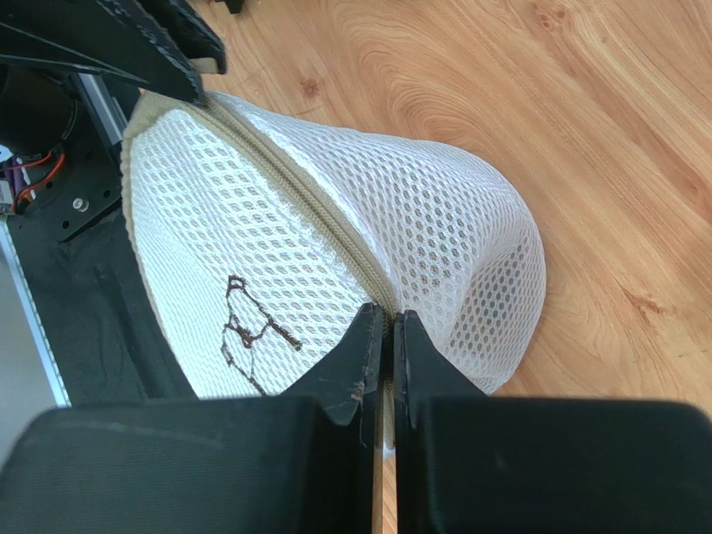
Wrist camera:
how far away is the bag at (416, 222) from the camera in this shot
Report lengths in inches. 6.5 inches.
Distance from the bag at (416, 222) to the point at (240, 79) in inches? 10.4 inches.
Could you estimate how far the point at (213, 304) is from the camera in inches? 7.4 inches.
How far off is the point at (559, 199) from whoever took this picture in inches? 11.0 inches.
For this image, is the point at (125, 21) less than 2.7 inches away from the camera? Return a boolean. False
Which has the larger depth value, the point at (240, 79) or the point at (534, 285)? The point at (240, 79).
